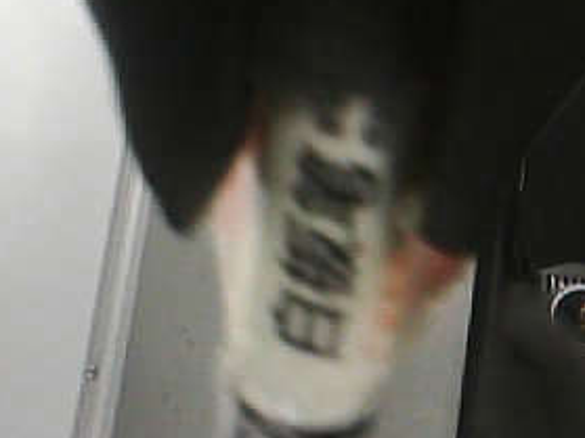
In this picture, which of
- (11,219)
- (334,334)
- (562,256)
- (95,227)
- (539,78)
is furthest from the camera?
(562,256)

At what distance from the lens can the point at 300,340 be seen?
8.7 centimetres

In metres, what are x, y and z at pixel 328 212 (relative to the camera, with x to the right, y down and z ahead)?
(0.003, 0.000, 0.077)

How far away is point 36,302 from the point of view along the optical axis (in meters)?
0.338

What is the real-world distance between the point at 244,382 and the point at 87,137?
0.270 m

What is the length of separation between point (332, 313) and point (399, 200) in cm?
1.4

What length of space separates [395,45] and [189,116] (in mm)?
16

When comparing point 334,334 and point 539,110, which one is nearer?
point 539,110

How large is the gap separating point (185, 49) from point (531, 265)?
2.933ft

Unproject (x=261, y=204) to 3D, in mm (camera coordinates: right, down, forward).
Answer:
(-2, -1, 80)

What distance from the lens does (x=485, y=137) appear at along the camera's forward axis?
6.5 centimetres

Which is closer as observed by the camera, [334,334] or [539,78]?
[539,78]

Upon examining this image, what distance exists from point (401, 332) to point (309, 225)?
0.050 feet

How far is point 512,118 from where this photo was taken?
63 millimetres

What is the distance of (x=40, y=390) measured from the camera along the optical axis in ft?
1.128

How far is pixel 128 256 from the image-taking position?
0.376 meters

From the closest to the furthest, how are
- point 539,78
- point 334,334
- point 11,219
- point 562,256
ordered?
point 539,78 < point 334,334 < point 11,219 < point 562,256

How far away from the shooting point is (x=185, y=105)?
0.224 feet

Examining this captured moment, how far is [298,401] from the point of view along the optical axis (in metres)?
0.090

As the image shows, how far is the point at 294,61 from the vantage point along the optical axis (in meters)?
0.066

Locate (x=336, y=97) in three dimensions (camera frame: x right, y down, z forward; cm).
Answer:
(0.3, -0.8, 6.7)

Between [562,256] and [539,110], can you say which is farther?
[562,256]
